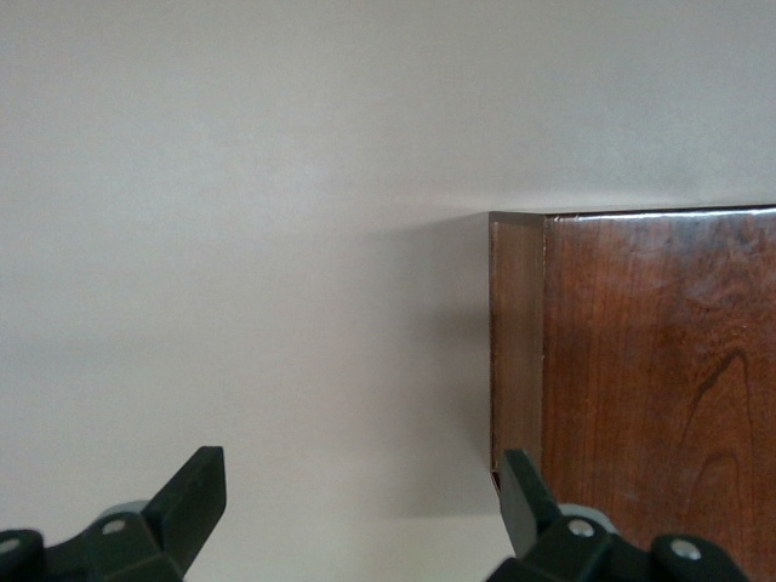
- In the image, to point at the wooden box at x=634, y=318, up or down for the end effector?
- Up
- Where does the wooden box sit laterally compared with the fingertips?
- 203 millimeters to the right
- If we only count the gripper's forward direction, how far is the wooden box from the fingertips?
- 210 millimeters
